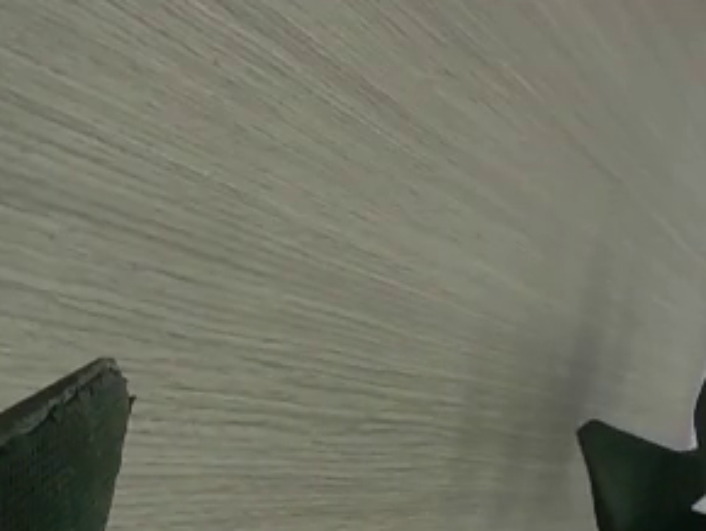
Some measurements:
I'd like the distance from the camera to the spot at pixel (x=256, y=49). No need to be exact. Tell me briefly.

Around 0.26 m.

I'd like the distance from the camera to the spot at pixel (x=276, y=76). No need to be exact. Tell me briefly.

Around 0.27 m.

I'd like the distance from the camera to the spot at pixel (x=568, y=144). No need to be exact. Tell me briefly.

Around 0.46 m.

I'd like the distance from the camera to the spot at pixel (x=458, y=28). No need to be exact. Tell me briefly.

Around 0.35 m.

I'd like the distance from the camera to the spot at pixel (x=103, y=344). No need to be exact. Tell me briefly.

Around 0.23 m.

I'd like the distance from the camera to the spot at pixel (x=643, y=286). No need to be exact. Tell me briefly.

Around 0.60 m.

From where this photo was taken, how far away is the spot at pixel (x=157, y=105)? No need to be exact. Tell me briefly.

About 0.23 m.

